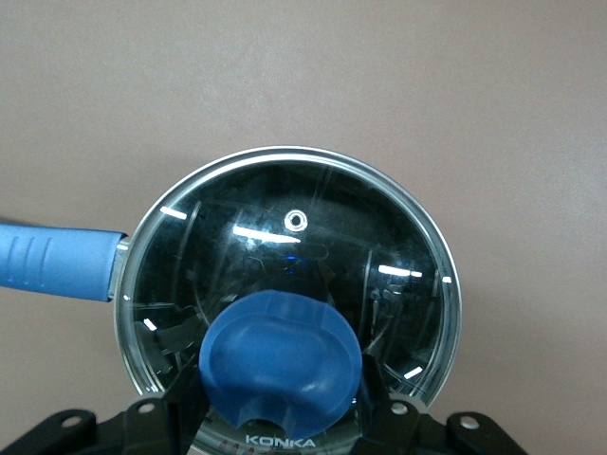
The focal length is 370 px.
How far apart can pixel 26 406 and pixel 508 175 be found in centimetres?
40.7

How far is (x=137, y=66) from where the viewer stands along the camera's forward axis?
253 mm

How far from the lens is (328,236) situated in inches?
7.12

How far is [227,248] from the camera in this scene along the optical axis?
182mm

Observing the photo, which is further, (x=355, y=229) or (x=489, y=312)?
(x=489, y=312)

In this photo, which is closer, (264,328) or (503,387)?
(264,328)

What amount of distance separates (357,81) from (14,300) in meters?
0.301

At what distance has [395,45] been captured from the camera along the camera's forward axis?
250 millimetres

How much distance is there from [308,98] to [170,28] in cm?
10.6

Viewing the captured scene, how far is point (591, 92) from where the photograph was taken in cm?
25.3

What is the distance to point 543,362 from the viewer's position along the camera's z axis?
0.280 meters

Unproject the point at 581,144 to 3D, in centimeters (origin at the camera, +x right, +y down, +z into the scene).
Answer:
(19.5, -6.2, 25.8)

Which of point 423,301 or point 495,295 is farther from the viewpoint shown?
point 495,295

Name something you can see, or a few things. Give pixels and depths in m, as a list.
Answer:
- blue knob (283, 355): 0.128 m

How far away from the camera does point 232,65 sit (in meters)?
0.253

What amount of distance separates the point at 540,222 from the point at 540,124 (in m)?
0.069

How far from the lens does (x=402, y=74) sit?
252 millimetres

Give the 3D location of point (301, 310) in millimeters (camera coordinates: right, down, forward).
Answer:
(-2, 29, 138)
